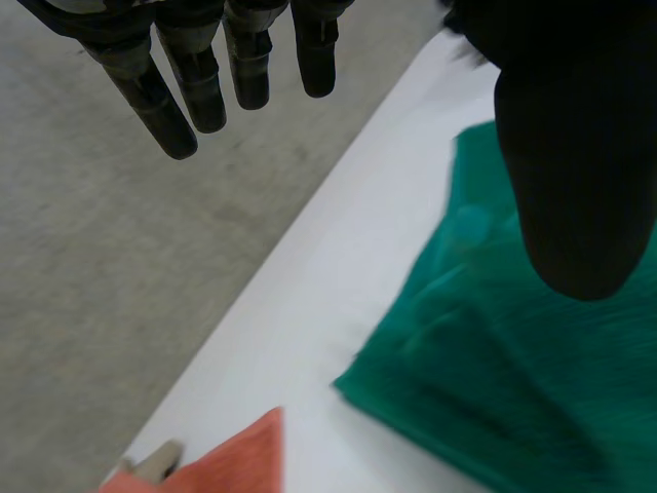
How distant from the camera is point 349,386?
311 mm

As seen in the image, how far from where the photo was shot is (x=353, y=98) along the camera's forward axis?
2.718 ft

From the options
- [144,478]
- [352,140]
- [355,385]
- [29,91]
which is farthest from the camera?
[352,140]

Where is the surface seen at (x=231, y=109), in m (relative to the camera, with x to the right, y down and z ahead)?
(-0.173, -0.248, 0.710)

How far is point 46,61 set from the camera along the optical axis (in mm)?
576

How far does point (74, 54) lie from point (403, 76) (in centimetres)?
60.5

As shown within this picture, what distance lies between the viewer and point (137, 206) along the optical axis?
0.638 m

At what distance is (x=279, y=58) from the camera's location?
2.470 feet

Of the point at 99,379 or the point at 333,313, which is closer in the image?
the point at 333,313

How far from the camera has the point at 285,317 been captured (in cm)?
50.9

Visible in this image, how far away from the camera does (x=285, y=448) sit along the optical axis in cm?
33.9

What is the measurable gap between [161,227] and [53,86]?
0.818 feet

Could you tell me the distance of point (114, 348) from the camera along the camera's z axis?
0.623 m

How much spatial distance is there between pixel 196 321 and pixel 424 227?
448 mm

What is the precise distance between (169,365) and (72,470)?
0.197 m

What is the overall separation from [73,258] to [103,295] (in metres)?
0.069

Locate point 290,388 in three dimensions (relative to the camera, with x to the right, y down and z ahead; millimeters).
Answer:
(-39, 136, 395)

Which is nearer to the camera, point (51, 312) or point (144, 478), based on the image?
point (144, 478)

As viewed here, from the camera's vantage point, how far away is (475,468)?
0.209m

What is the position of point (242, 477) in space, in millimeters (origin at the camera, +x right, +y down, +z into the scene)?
(-75, 196, 345)

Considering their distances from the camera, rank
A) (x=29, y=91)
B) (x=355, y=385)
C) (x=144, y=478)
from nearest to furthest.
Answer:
(x=355, y=385) → (x=144, y=478) → (x=29, y=91)

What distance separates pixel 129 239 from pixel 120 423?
0.950 ft

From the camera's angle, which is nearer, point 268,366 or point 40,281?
point 268,366
